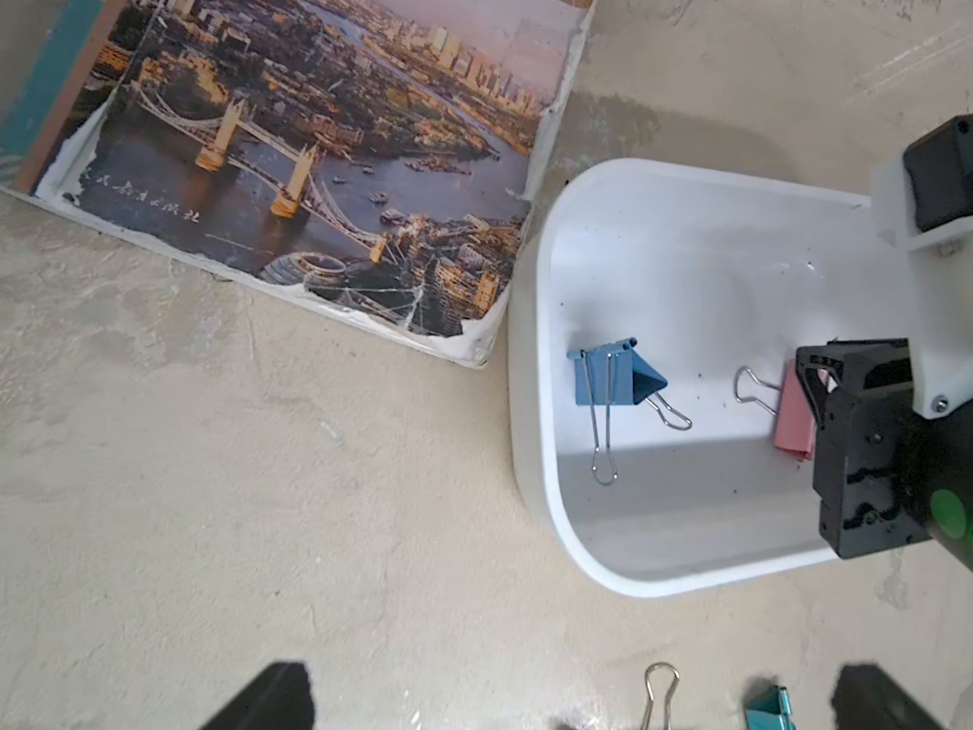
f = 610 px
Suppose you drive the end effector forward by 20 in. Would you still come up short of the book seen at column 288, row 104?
no

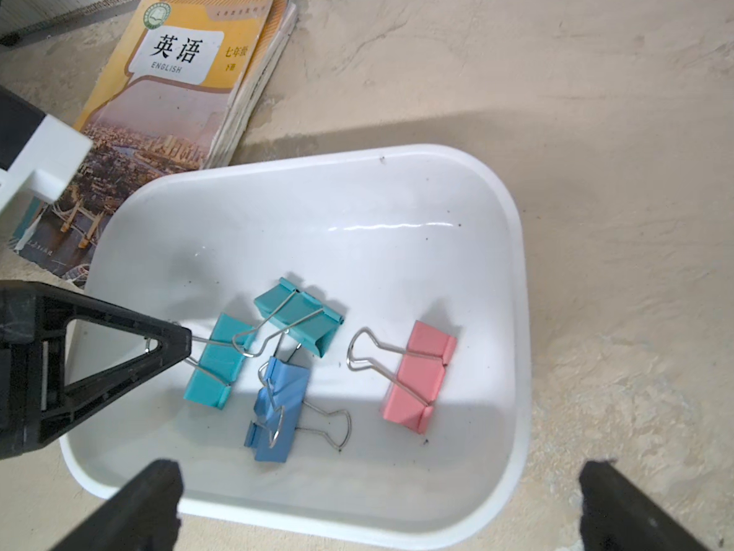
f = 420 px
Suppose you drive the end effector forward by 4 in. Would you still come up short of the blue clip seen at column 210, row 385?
yes

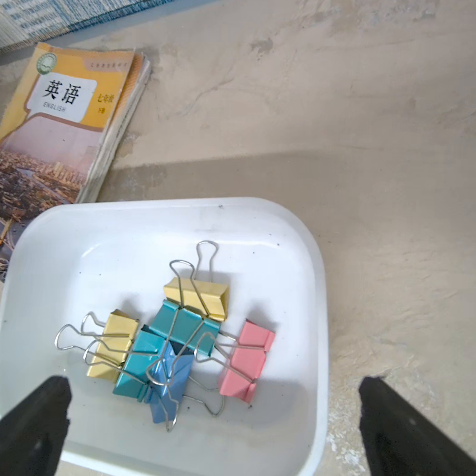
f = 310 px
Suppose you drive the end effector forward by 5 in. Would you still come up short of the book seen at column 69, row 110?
yes

